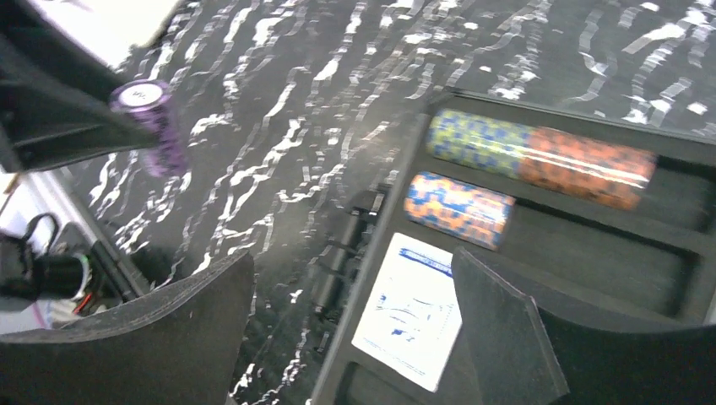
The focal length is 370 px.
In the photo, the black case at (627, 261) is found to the right of the gripper.
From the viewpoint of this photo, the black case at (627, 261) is twenty-three centimetres away.
